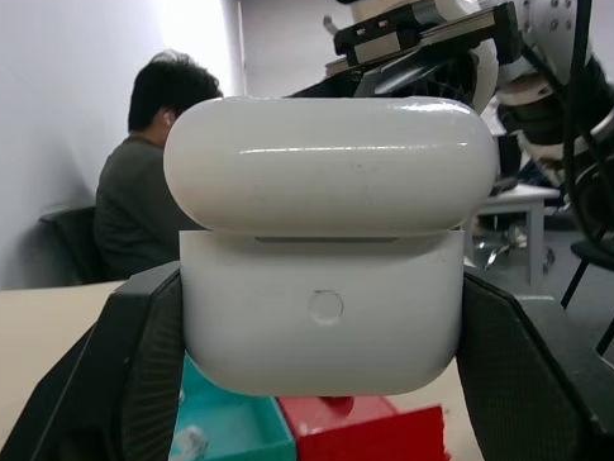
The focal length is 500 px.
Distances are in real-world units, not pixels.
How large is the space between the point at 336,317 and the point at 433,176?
28mm

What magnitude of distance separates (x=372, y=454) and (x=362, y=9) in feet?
0.641

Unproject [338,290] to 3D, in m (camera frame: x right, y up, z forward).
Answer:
(0.005, -0.010, 0.085)

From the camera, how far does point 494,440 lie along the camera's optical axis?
0.258ft

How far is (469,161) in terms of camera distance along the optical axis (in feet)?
0.256

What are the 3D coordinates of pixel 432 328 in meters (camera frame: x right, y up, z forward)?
(0.021, -0.017, 0.085)

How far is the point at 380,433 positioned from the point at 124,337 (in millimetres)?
178

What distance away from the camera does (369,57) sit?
0.676 ft

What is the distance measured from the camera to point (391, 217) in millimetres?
79

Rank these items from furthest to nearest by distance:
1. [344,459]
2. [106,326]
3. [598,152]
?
[598,152], [344,459], [106,326]

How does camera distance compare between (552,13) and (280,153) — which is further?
(552,13)

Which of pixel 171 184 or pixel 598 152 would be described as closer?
pixel 171 184

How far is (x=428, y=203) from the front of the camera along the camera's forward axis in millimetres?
78

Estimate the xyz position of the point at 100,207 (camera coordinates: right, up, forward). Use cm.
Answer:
(-41.4, 4.7, 98.6)

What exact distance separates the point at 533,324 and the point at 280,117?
0.049 metres

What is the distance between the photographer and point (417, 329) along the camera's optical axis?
0.276ft

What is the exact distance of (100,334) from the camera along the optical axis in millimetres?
67

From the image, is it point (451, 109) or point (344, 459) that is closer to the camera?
point (451, 109)

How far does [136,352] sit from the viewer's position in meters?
0.065

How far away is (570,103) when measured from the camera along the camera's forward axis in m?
0.280

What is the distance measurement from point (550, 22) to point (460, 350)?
254mm

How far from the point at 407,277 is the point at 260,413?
23.6cm

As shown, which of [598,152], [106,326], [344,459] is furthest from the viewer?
[598,152]
